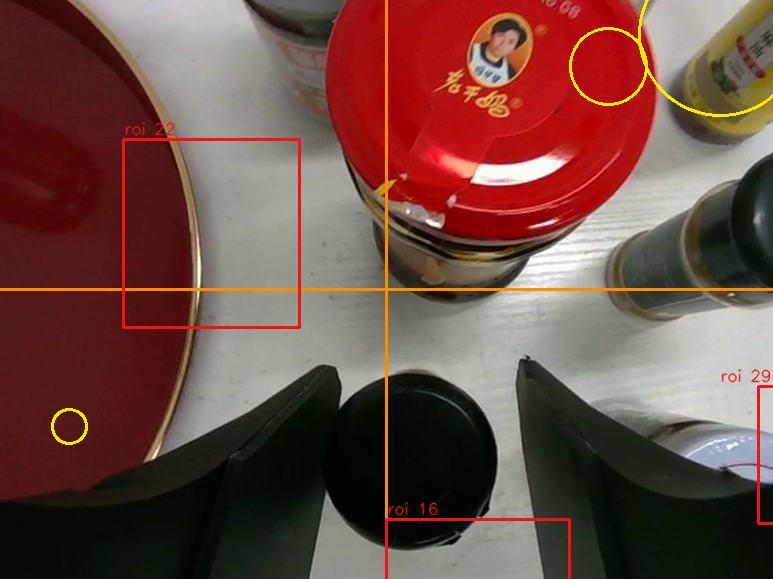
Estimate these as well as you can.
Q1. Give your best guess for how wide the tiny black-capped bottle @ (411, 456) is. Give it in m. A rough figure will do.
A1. 0.04

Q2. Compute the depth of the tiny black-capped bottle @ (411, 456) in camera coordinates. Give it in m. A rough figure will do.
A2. 0.12

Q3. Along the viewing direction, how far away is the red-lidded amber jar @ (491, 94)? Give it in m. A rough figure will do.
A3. 0.10

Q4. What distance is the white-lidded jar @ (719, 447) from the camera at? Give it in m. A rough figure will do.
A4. 0.14

